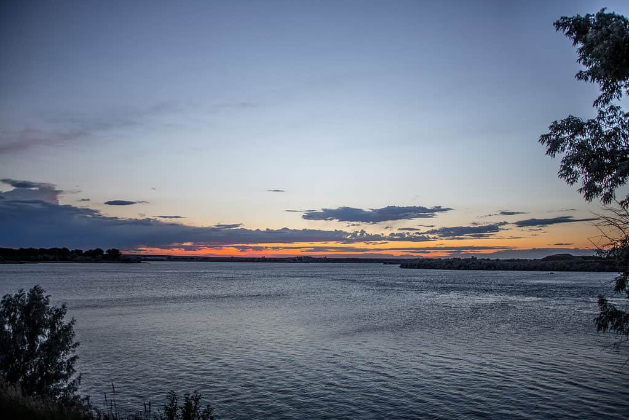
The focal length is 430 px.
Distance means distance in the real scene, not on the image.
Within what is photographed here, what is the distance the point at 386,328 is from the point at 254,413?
22.5m

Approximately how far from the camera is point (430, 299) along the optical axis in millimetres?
66125

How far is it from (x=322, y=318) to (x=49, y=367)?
30048 millimetres

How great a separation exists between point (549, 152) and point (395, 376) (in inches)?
534

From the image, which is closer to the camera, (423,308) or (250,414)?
(250,414)

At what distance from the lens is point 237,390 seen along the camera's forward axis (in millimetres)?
20641

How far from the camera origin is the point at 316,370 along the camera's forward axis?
78.7 ft

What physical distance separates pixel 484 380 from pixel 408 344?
9.32 metres

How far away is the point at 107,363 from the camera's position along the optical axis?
2567 centimetres

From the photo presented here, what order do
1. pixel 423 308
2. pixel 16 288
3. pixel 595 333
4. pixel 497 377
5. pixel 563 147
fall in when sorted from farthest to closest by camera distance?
1. pixel 16 288
2. pixel 423 308
3. pixel 595 333
4. pixel 497 377
5. pixel 563 147

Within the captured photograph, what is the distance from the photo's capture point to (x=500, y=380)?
21.8 metres

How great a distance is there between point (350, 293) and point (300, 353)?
50.5 meters

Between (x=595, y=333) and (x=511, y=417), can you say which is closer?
(x=511, y=417)

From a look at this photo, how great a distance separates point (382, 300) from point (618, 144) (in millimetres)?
51560

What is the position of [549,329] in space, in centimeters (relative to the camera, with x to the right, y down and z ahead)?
(1995, 1018, 3619)

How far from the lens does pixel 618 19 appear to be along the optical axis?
44.8 ft

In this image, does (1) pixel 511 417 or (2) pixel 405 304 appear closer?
(1) pixel 511 417

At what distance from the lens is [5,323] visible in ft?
57.7

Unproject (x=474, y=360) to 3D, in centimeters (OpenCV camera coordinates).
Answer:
(970, 914, 2584)

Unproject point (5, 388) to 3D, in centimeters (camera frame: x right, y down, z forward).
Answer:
(-956, 551, 1317)

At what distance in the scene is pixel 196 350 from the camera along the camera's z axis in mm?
29281

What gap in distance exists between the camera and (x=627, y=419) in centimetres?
1652

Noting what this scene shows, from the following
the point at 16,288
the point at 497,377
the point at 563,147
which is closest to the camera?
the point at 563,147
